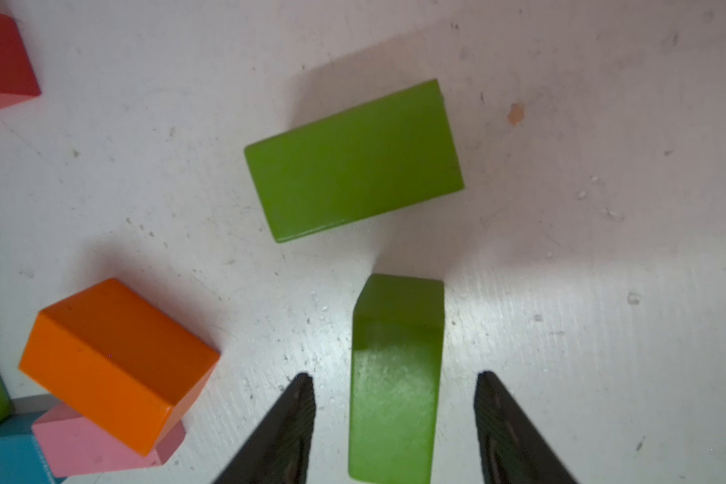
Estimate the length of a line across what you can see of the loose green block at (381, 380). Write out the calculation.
Physical span ≈ 3.0 cm
Edges: (350, 378), (439, 385)
Span in pixels = √((439 - 350)² + (385 - 378)²) = 89 px
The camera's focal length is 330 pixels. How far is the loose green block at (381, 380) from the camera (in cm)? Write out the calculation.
Distance from the camera = focal length × physical span / span in pixels = 330 × 3.0 / 89 = 11.1 cm
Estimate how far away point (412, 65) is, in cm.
11.7
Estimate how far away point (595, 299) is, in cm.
12.6
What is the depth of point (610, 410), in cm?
13.4
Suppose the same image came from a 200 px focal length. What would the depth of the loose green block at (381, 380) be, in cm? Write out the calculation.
Distance from the camera = focal length × physical span / span in pixels = 200 × 3.0 / 89 = 6.7 cm
